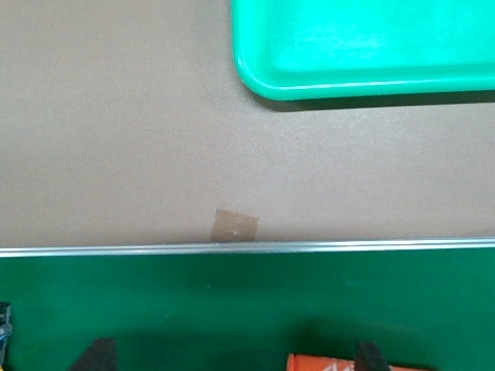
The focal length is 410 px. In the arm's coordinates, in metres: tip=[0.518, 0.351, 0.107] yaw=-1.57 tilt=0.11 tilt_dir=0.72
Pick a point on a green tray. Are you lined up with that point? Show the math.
Green tray: pixel (331, 23)
Going straight down, the gripper lands at: (249, 318)
Error right in the image ≈ 0.049 m
Error up in the image ≈ 0.174 m
Image right, in the arm's axes = (cos(yaw), sin(yaw)) = (cos(-1.57), sin(-1.57)) = (0.001, -1.000)
Image up, in the arm's axes = (-sin(yaw), cos(yaw)) = (1.000, 0.001)
Move = error right · image right + error up · image up = 0.049 · (0.001, -1.000) + 0.174 · (1.000, 0.001) = (0.174, -0.049) m
Target = tip + move = (0.518, 0.351) + (0.174, -0.049) = (0.692, 0.302) m
Distance to move = √(0.174² + (-0.049)²) = 0.181 m
Lined up (within 0.02 m)? 0.181 ≥ 0.02, so no
